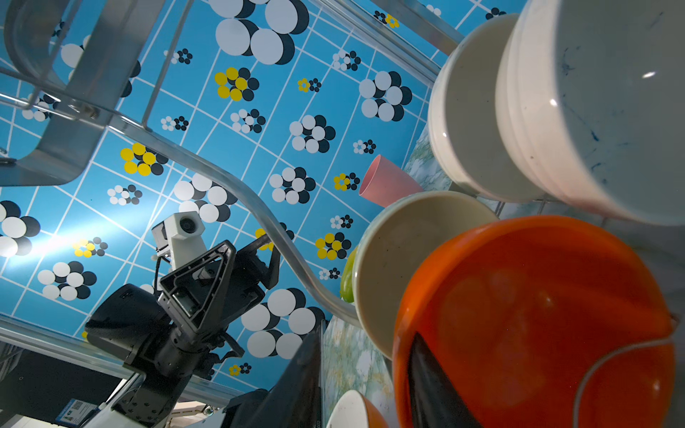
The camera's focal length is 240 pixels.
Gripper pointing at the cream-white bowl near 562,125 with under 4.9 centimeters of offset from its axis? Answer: no
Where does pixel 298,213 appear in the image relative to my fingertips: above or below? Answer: above
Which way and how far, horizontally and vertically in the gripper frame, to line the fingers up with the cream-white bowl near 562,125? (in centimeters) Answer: 7.1 centimeters to the right; 7.5 centimeters up
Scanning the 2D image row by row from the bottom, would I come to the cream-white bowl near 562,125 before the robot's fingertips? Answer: no
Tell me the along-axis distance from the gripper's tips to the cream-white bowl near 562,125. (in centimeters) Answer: 2.4 centimeters
